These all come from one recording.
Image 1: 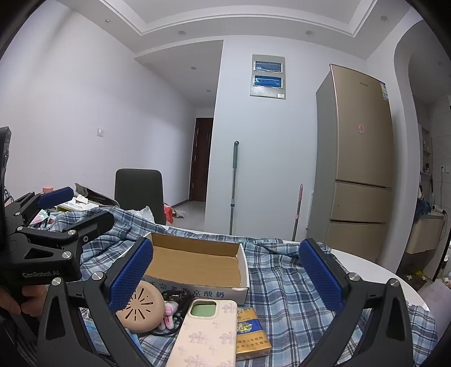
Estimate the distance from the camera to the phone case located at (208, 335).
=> 15.3cm
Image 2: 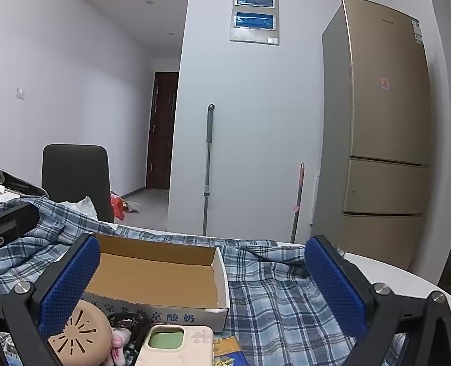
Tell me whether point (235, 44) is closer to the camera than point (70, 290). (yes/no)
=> No
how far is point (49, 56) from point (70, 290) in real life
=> 233.8cm
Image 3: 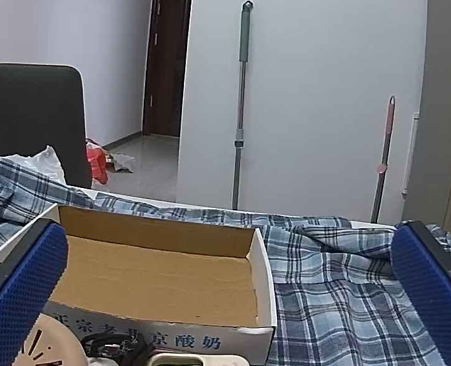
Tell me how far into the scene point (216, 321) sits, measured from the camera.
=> 32.8cm
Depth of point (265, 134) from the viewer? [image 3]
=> 150.4cm
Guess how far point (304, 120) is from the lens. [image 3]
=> 146.2cm
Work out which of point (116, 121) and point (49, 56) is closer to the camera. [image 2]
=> Point (49, 56)
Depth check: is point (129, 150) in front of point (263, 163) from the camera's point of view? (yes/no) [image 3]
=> No
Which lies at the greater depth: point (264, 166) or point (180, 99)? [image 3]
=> Point (180, 99)
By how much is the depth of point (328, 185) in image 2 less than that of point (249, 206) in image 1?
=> 23.0cm
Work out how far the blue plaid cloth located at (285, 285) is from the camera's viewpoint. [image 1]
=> 30.6cm
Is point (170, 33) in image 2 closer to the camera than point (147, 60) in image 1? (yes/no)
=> No
